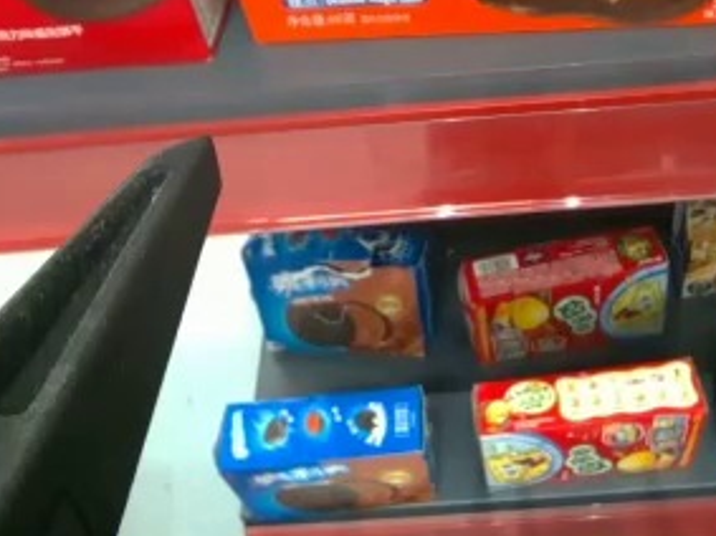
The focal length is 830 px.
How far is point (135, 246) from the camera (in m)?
0.099
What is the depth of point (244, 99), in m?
0.250
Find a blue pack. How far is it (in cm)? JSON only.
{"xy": [322, 453], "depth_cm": 46.7}
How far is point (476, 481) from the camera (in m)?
0.515
